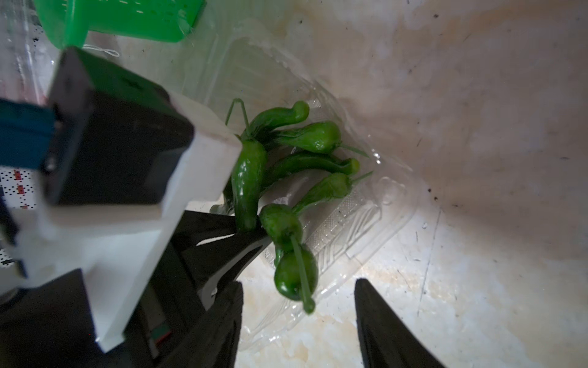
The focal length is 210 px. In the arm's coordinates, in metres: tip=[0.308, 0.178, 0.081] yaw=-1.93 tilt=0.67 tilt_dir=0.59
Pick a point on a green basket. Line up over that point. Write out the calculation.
Green basket: at (152, 19)
Spot straight below the gripper: (349, 244)
Gap right in the image: about -0.165 m
Gap up in the image: about 0.176 m
Image right, in the arm's axes = (cos(yaw), sin(yaw)) = (cos(-1.93), sin(-1.93)) = (-0.352, -0.936)
Image up, in the arm's axes = (-sin(yaw), cos(yaw)) = (0.936, -0.352)
Move = gap right * image right + gap up * image up = -0.165 * (-0.352, -0.936) + 0.176 * (0.936, -0.352) = (0.223, 0.092) m
New position = tip + move = (0.308, 0.178) + (0.223, 0.092) = (0.531, 0.270) m
Length of the move = sqrt(0.223^2 + 0.092^2) = 0.241 m
Lined up to begin with (within 0.02 m)? 0.241 >= 0.02, so no
